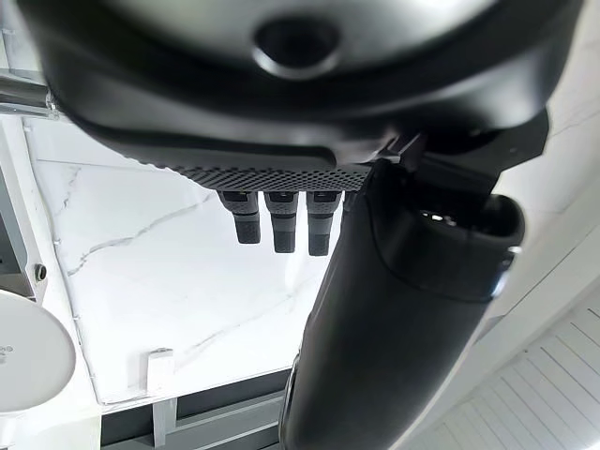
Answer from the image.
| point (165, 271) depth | 61.7 centimetres |
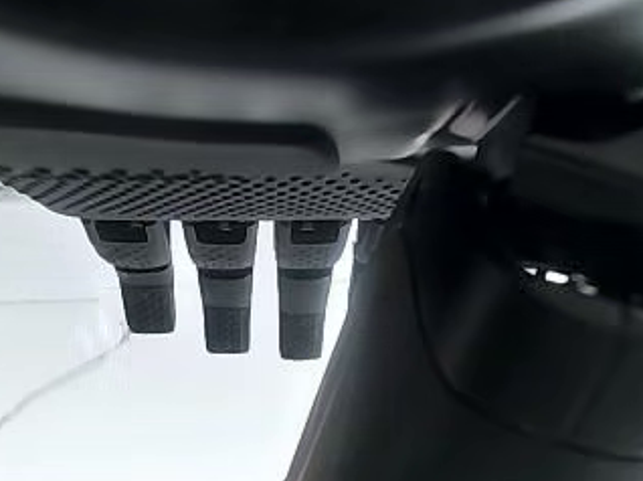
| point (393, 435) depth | 7.1 centimetres |
